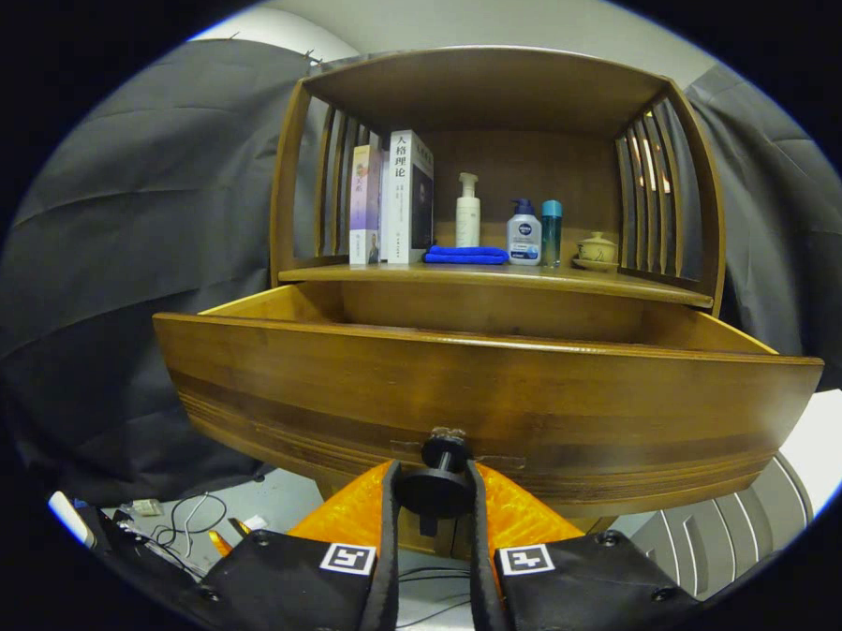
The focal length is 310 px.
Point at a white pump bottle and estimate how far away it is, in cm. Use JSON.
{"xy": [468, 212], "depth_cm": 49.4}
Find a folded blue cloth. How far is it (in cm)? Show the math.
Pixel: (465, 251)
Endpoints: (425, 254), (508, 256)
Apparent span = √((508 − 425)² + (256 − 254)²) = 83 px
True span ≈ 13.3 cm
Distance from the camera = focal length × true span ÷ apparent span = 310 × 13.3 ÷ 83 = 49.7 cm
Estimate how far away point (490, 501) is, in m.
0.104
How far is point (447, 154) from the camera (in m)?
0.547
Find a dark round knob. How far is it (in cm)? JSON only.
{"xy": [436, 487], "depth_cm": 11.8}
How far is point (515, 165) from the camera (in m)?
0.530
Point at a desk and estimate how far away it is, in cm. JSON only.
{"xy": [630, 285], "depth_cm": 28.1}
